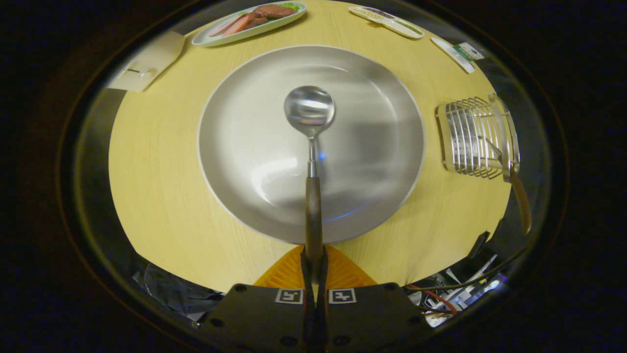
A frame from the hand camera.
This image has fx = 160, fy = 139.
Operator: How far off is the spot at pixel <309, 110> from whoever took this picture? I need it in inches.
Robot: 5.5
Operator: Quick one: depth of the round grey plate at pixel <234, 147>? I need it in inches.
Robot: 5.9
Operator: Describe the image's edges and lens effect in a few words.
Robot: Dark edges, strong fisheye distortion
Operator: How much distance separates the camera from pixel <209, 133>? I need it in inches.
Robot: 5.0
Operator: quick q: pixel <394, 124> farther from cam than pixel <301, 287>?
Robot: yes
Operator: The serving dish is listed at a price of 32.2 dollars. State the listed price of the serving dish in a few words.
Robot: 32.2 dollars
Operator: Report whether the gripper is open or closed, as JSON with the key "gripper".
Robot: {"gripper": "closed"}
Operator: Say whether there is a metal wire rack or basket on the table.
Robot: Yes, there is a metal wire rack on the table.
